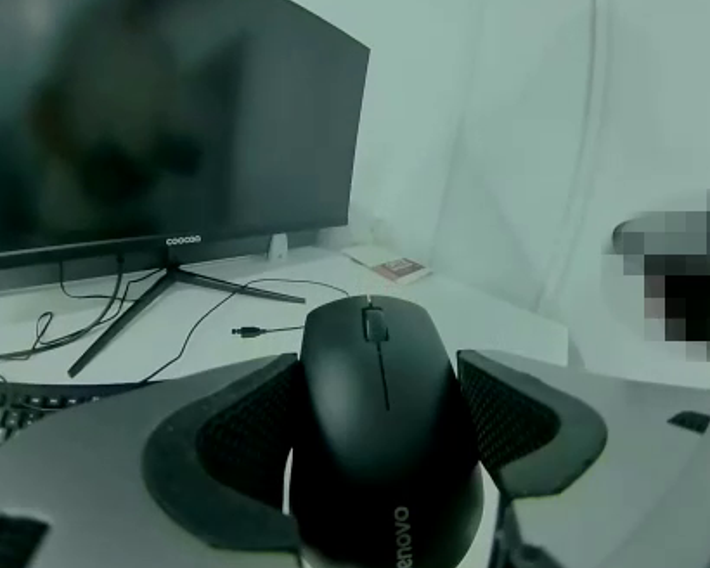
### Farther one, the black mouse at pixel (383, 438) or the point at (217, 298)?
The point at (217, 298), I'd say.

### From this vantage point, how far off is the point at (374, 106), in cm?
Close to 66.3 cm.

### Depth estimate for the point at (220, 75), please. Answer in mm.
It's roughly 230 mm from the lens.

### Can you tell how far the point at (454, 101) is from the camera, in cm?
About 51.2 cm.

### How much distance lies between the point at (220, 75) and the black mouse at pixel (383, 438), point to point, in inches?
My estimate is 14.4 in.

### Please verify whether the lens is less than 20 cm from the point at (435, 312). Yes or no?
no

